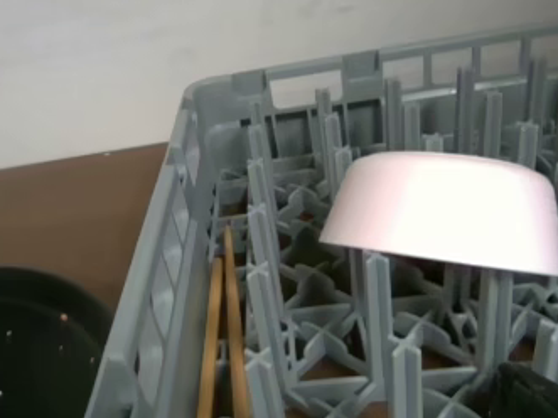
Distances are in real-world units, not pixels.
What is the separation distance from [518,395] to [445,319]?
24.5 centimetres

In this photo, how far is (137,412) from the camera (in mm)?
207

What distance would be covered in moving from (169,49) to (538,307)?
43.0cm

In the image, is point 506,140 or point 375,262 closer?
point 375,262

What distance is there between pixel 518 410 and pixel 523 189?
7.42 inches

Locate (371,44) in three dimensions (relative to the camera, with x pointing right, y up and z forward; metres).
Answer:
(0.098, 0.177, 0.596)

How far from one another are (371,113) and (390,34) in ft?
0.492

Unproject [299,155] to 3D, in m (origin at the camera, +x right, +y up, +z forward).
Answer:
(0.017, 0.049, 0.508)

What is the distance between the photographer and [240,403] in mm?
276

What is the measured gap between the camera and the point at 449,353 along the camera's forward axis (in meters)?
0.304

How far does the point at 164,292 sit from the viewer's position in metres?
0.268

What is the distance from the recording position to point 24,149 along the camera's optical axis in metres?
0.622

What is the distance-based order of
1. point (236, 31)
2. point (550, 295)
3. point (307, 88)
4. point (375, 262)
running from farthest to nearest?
point (236, 31) > point (307, 88) > point (550, 295) > point (375, 262)

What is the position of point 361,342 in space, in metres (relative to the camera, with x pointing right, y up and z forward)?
(0.045, -0.075, 0.320)

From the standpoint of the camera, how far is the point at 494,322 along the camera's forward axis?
27.5 centimetres

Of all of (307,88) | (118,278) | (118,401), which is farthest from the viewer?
(307,88)

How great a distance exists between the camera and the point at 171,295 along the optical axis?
0.903 ft

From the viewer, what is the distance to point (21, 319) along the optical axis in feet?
1.247

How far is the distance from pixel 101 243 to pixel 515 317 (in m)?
0.319

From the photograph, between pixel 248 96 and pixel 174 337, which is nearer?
pixel 174 337

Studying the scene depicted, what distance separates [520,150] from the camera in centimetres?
34.6

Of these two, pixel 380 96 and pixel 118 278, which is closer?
pixel 118 278

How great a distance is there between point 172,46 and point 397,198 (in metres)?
0.396
